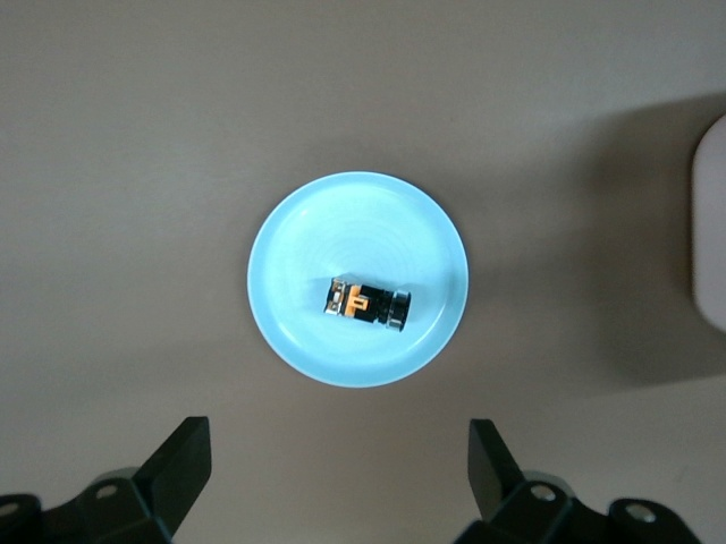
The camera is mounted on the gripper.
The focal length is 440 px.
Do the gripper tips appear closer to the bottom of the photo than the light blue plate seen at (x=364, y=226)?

yes

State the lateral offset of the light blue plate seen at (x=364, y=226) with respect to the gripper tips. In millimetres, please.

right: 8 millimeters

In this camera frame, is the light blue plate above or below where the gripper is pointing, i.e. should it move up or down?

up

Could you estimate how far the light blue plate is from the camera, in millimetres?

375 millimeters

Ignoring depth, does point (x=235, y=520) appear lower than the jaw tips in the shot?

yes

